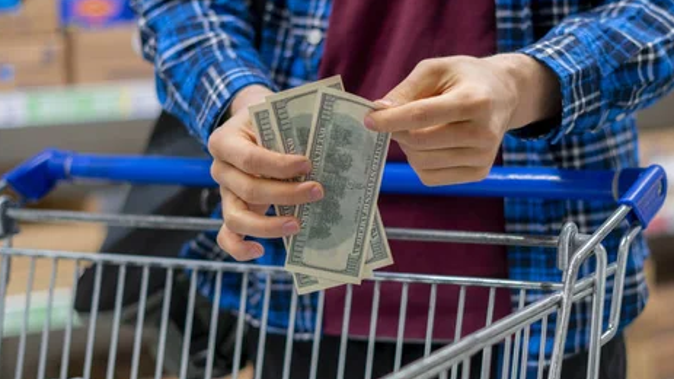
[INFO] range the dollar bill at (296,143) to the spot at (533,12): 0.31 m
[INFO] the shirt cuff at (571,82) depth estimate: 1.44 m
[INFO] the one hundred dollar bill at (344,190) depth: 1.42 m
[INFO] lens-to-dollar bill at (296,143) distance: 1.42 m
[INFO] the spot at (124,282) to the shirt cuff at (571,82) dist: 0.53 m
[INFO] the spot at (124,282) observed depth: 1.69 m
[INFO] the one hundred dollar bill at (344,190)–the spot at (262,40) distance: 0.29 m
